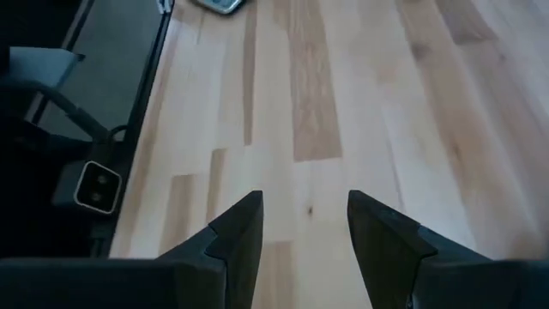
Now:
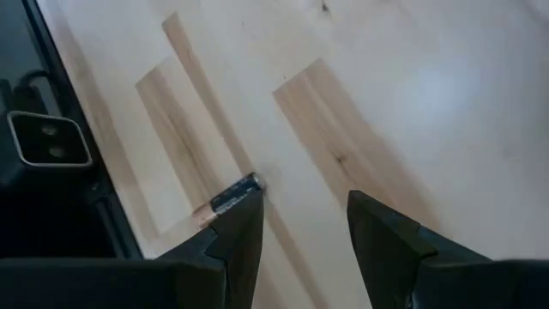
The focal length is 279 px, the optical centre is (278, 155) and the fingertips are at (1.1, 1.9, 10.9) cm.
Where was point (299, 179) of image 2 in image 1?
out of view
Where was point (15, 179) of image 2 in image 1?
[62, 205]
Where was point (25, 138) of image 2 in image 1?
[85, 181]
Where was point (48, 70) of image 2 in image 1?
[130, 125]
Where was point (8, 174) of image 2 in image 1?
[61, 199]
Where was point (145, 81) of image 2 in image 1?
[179, 178]
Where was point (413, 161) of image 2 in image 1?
out of view
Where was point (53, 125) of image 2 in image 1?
[106, 177]
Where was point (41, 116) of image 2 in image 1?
[104, 168]
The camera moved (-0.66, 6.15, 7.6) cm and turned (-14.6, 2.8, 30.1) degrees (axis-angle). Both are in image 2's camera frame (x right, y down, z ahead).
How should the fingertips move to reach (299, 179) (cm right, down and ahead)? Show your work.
In image 1: out of view, so can't triangulate
Estimated depth ~ 17.0 cm
Right of the camera = (x - centre x) * depth / focal length = (299 - 278) * 17.0 / 279 = 1.3 cm
Down from the camera = (y - centre y) * depth / focal length = (179 - 155) * 17.0 / 279 = 1.5 cm
Offset = (right, down, depth) - fingertips = (1.3, 1.5, 17.0) - (1.1, 1.9, 10.9) = (0.2, -0.4, 6.1) cm
Between the fingers? no
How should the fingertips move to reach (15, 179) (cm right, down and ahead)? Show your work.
In image 1: (62, 205)
Lens distortion: small
Without the rotation = (62, 205) rotated by (14.6, -2.8, -30.1) degrees = (90, 239)
Parallax in x = 90 - 15 = 75 px
Pixels from centre = 90 - 278 = -188 px
Depth = (focal length * move right - pixels from centre * move ahead) / parallax = (279 * (-0.66) - (-188) * 7.6) / 75 = (-184.14 - (-1428.8)) / 75 = 1244.66 / 75 = 16.6 cm
Right of the camera ~ -15.8 cm
Down from the camera ~ 1.5 cm
Offset = (right, down, depth) - fingertips = (-15.8, 1.5, 16.6) - (1.1, 1.9, 10.9) = (-16.9, -0.4, 5.7) cm
Between the fingers? no
